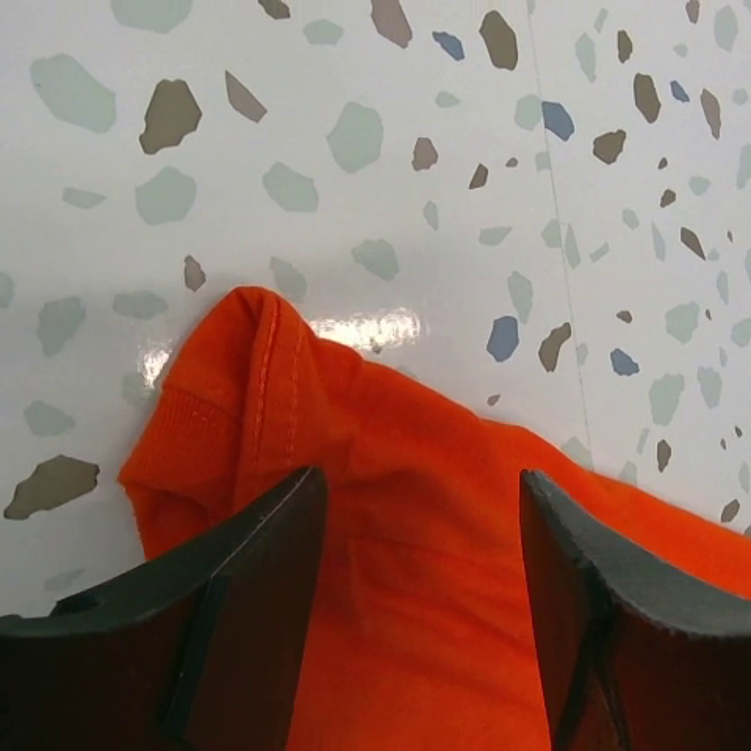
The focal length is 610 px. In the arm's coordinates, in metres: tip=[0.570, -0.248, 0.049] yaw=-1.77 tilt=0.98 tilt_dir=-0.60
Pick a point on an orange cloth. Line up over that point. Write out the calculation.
Orange cloth: pixel (421, 645)
Spot straight below the gripper: (374, 470)
Error right in the picture ≈ 0.017 m
Error up in the picture ≈ -0.053 m
Picture right, in the arm's axes = (cos(yaw), sin(yaw)) = (cos(-1.77), sin(-1.77)) = (-0.198, -0.980)
Picture up, in the arm's axes = (-sin(yaw), cos(yaw)) = (0.980, -0.198)
Move = error right × picture right + error up × picture up = 0.017 × (-0.198, -0.980) + (-0.053) × (0.980, -0.198) = (-0.055, -0.006) m
New position = tip + move = (0.570, -0.248) + (-0.055, -0.006) = (0.515, -0.254) m
Distance to move = √((-0.055)² + (-0.006)²) = 0.055 m
Lined up before the move (within 0.02 m)? 0.055 ≥ 0.02, so no
